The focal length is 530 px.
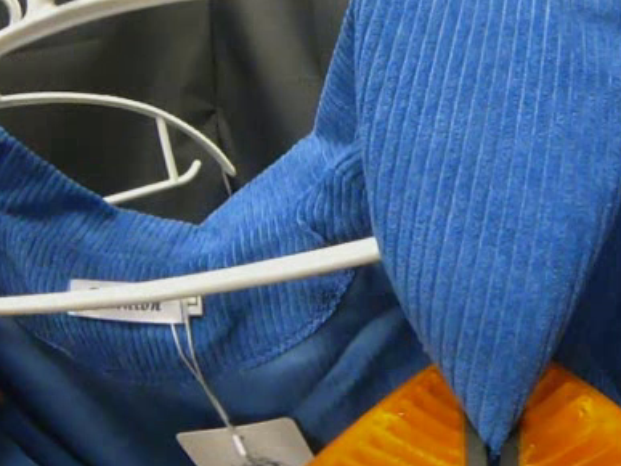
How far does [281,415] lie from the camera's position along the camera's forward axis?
0.186 meters

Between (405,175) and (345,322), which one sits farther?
(345,322)

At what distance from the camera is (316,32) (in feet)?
2.831

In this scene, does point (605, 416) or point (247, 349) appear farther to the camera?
point (247, 349)

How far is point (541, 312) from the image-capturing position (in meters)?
0.098

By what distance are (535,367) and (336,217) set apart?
8.6 cm

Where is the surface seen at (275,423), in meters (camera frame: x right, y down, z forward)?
(-0.019, 0.082, 0.185)

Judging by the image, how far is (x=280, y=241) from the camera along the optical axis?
177mm

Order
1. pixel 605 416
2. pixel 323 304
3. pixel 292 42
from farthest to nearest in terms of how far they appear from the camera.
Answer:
1. pixel 292 42
2. pixel 323 304
3. pixel 605 416

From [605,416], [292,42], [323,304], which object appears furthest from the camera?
[292,42]

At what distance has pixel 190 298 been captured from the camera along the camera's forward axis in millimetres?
163

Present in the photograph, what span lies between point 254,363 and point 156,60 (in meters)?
0.981

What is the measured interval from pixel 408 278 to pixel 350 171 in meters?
0.066

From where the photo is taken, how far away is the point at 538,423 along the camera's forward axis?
10.1 cm

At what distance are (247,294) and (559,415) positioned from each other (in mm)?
108

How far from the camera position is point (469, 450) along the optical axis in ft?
0.313

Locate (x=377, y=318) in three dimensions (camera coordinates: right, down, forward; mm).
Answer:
(21, 33, 172)

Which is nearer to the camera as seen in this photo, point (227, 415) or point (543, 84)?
point (543, 84)

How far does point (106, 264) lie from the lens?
0.194 meters

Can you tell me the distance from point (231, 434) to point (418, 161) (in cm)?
14.3

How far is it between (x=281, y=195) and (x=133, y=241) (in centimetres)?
6.9

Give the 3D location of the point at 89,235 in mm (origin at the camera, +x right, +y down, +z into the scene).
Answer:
(-93, 7, 201)

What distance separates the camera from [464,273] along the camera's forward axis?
0.103 metres
